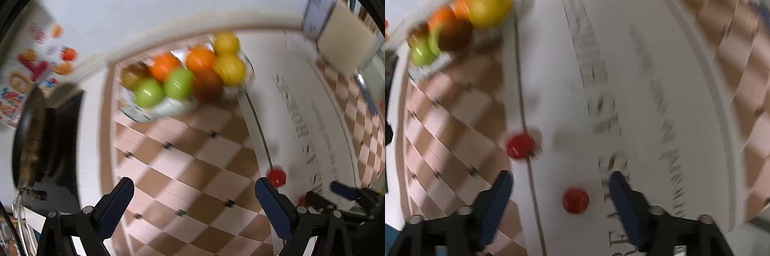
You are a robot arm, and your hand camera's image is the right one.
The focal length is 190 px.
Operator: camera to the small red fruit near x=575, y=200 distance pls
Robot: 0.160 m
Operator: I'd like to know the width of the small red fruit near x=575, y=200.
Robot: 0.025 m
